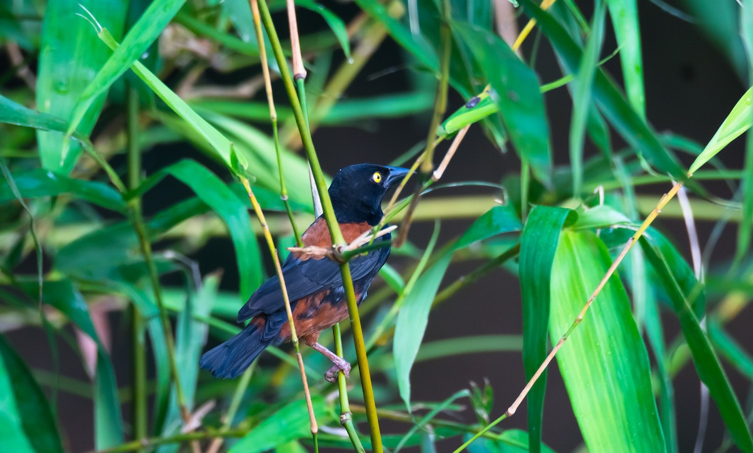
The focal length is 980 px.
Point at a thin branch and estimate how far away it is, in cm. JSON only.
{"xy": [286, 301], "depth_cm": 42.7}
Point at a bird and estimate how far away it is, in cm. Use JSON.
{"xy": [314, 278], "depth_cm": 49.1}
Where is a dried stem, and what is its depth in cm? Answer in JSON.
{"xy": [584, 309], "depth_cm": 47.3}
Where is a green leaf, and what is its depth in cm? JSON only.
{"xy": [602, 351], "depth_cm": 51.3}
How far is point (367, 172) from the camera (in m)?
0.526
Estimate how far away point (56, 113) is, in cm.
54.9
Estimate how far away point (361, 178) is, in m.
0.528
